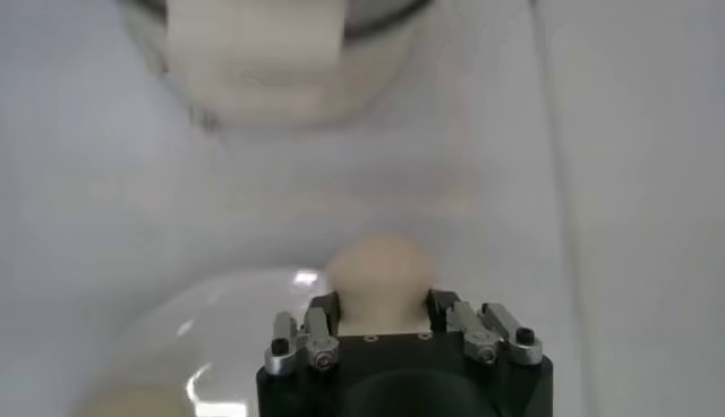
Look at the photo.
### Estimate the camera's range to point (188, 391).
approximately 30.6 centimetres

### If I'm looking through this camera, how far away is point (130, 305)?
approximately 31.5 centimetres

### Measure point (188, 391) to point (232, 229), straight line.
approximately 14.0 centimetres

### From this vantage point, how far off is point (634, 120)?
approximately 48.5 centimetres

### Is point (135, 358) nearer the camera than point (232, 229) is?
yes

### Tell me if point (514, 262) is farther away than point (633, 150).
no

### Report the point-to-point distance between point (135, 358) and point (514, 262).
approximately 37.0 centimetres

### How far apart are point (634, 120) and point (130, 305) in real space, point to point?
approximately 61.3 centimetres

